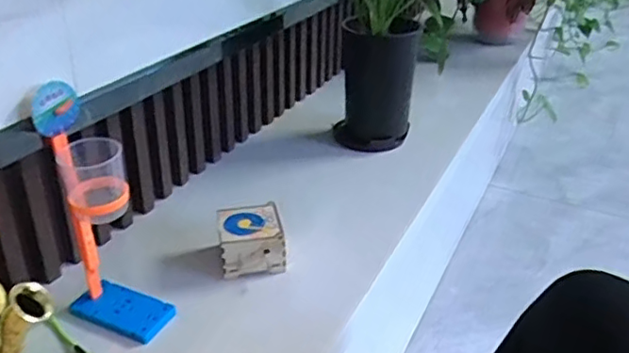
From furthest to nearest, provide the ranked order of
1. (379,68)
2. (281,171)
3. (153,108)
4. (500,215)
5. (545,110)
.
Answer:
(545,110), (500,215), (281,171), (379,68), (153,108)

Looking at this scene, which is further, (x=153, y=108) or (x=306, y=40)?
(x=306, y=40)

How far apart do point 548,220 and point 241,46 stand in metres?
0.810

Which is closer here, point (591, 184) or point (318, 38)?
point (318, 38)

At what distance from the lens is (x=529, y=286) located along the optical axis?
1180 millimetres

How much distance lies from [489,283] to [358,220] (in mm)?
278

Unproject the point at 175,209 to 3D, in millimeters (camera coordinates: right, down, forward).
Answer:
(-189, 45, 824)

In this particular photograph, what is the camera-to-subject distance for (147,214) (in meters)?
0.800

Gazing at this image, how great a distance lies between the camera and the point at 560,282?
0.453m

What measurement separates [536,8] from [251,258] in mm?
1344

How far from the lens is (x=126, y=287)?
65.4 centimetres

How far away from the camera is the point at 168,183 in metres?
0.832

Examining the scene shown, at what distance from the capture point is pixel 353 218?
1.137 metres

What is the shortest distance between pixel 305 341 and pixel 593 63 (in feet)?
6.645

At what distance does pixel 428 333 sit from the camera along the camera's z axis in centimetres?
102.6

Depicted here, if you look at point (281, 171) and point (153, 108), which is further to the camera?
point (281, 171)

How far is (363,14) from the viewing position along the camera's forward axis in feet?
3.022

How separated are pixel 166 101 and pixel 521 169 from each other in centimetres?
108.7

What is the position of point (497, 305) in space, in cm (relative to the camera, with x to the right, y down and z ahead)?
(33.6, 23.7, 111.0)

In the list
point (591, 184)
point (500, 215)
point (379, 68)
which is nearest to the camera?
point (379, 68)

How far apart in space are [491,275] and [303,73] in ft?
1.752

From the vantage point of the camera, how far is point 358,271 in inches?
45.25

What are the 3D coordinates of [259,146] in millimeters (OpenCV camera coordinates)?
(-91, -50, 1009)
